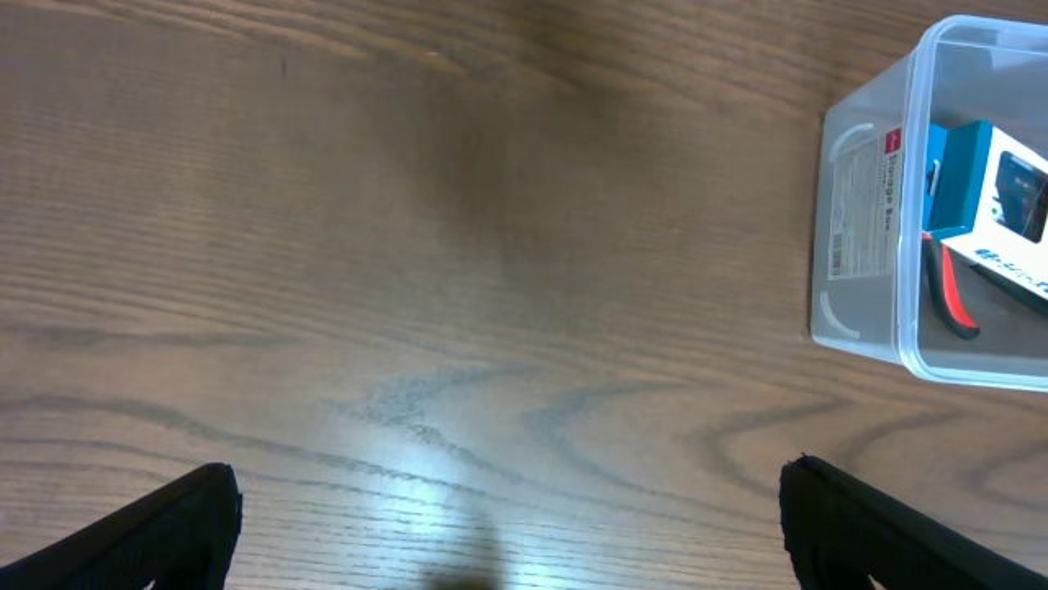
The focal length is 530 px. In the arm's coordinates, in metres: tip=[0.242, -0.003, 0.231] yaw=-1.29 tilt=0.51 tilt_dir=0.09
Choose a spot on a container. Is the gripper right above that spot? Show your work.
Container: pixel (970, 79)
Going straight down, the gripper lands at: (484, 365)
Error right in the picture ≈ 0.284 m
Error up in the picture ≈ 0.174 m
Picture right, in the arm's axes = (cos(yaw), sin(yaw)) = (cos(-1.29), sin(-1.29)) = (0.277, -0.961)
Picture up, in the arm's axes = (-sin(yaw), cos(yaw)) = (0.961, 0.277)
Move = error right · picture right + error up · picture up = 0.284 · (0.277, -0.961) + 0.174 · (0.961, 0.277) = (0.246, -0.225) m
New position = tip + move = (0.242, -0.003) + (0.246, -0.225) = (0.488, -0.228) m
Length of the move = √(0.246² + (-0.225)²) = 0.333 m
Lined up (within 0.02 m)? 0.333 ≥ 0.02, so no
